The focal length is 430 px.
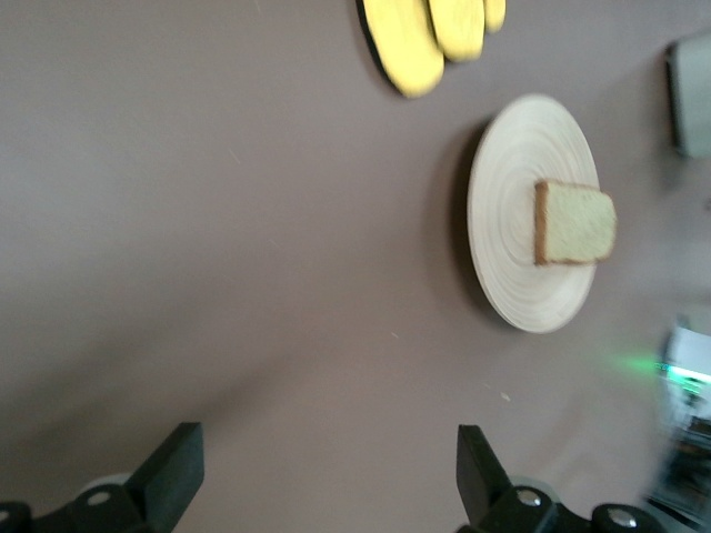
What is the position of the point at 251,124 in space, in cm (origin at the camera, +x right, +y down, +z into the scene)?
(-8.4, -11.5, 33.6)

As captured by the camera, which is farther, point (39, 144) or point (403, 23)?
point (403, 23)

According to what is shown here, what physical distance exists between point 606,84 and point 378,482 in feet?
2.375

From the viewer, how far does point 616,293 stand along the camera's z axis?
2.599 feet

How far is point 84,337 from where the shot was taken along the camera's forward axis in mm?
273

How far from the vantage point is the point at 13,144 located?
247mm

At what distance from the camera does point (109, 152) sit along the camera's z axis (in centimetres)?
27.7

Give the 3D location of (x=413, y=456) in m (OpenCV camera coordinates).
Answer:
(0.060, 0.205, 0.472)

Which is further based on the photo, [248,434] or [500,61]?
[500,61]

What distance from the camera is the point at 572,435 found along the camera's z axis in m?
0.710

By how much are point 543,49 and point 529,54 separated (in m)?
0.040

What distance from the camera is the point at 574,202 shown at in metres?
0.576

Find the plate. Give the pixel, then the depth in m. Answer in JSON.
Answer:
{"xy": [506, 255], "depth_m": 0.528}

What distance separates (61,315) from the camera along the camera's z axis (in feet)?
0.868

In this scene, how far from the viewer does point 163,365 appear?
0.997 feet

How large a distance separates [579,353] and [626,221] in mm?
285

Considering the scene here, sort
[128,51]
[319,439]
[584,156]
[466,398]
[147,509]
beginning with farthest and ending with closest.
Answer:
1. [584,156]
2. [466,398]
3. [319,439]
4. [128,51]
5. [147,509]

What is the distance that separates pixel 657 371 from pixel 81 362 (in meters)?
1.105
